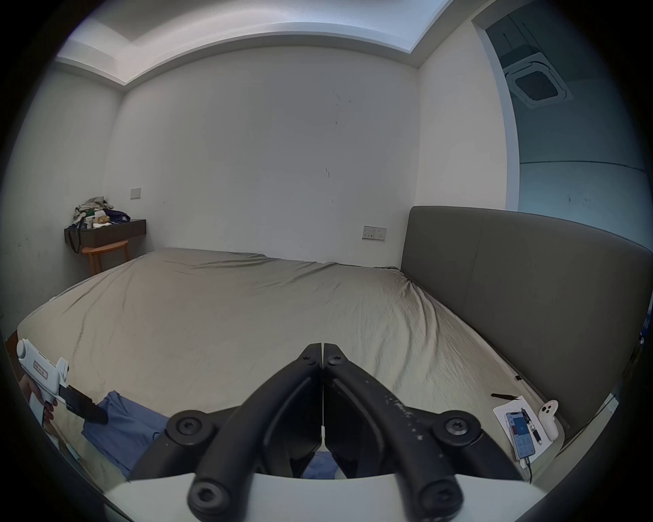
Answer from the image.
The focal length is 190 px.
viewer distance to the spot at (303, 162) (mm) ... 1226
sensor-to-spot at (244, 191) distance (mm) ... 1248
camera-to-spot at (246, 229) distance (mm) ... 1321
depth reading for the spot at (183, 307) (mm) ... 589
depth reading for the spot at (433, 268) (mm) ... 974
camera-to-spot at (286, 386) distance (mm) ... 66
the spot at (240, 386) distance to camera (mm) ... 346
